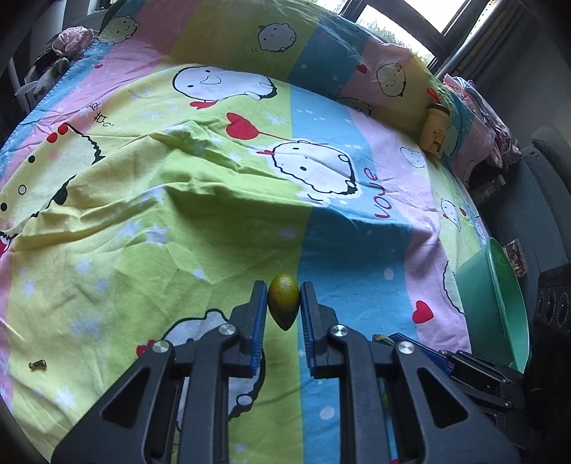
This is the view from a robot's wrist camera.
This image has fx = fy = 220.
1. depth of the surface at [439, 276]
Answer in inches. Roughly is fine.
8 in, roughly.
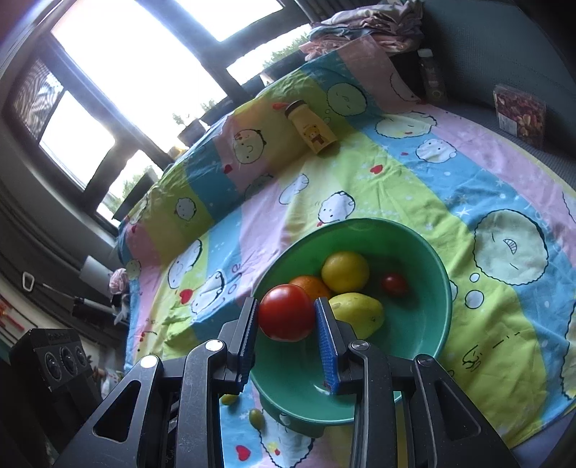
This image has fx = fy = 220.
2. depth of the surface at [349, 245]
Answer in inches. Roughly is fine.
10 in, roughly.
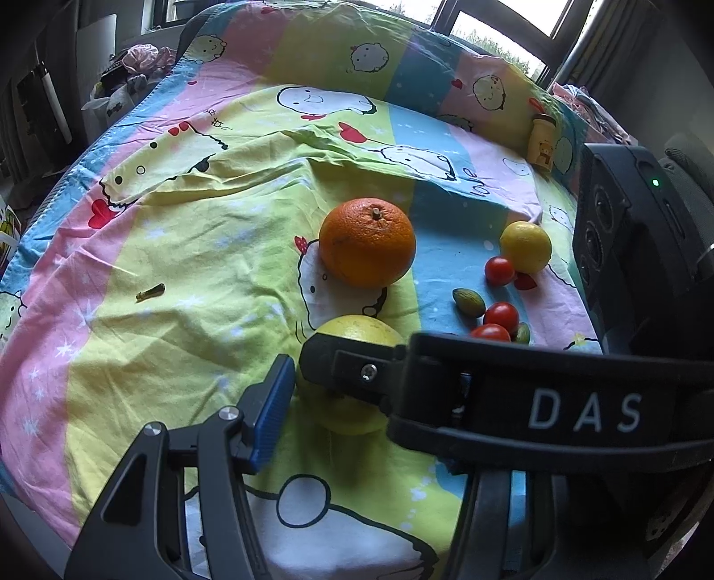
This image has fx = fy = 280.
3. depth of the surface at [282, 201]
Answer in inches. Roughly is fine.
7 in, roughly.
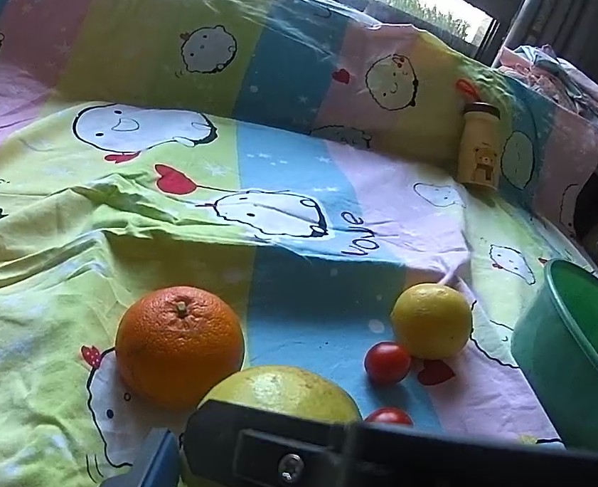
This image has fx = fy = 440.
4. depth of the surface at [446, 199]
Answer in inches. Roughly is fine.
22 in, roughly.
